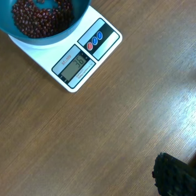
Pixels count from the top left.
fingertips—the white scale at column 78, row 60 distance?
about 0.261 metres

